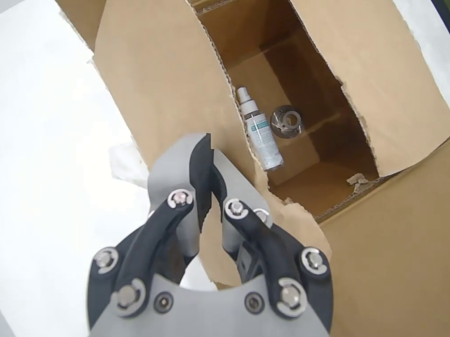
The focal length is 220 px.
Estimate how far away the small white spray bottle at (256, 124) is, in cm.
34.5
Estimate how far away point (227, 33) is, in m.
0.271
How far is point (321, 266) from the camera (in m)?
0.071
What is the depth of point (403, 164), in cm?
20.2
